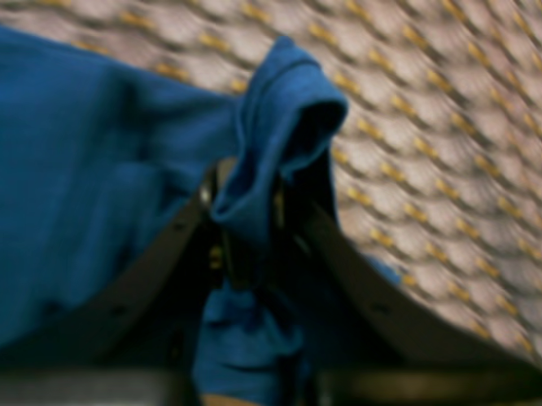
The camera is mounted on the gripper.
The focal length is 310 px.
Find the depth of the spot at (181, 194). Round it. about 14 centimetres
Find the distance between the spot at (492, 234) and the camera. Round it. about 20 centimetres
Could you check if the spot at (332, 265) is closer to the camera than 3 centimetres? no
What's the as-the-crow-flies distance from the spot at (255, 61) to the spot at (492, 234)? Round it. about 18 centimetres
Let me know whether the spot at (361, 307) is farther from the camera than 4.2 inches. no
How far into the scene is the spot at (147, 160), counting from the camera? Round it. about 14 centimetres
